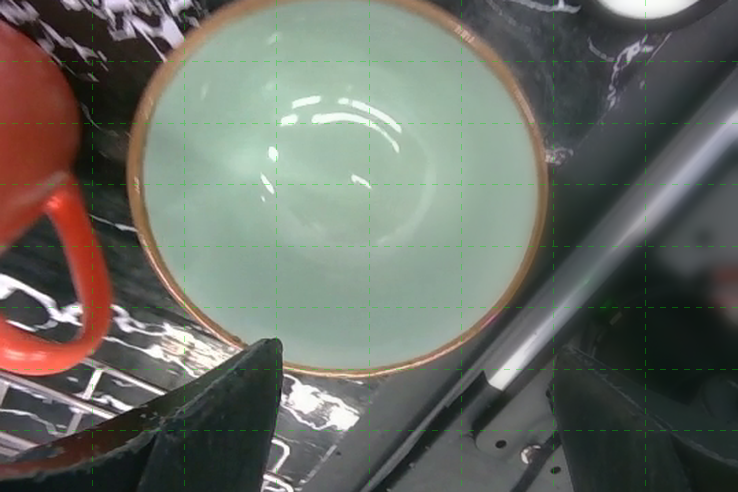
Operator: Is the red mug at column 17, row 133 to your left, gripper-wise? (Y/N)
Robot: Y
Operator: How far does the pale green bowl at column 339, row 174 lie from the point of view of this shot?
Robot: Roughly 202 millimetres
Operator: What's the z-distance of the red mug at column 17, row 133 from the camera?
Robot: Roughly 153 millimetres
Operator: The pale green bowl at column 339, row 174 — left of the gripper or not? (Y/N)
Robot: Y
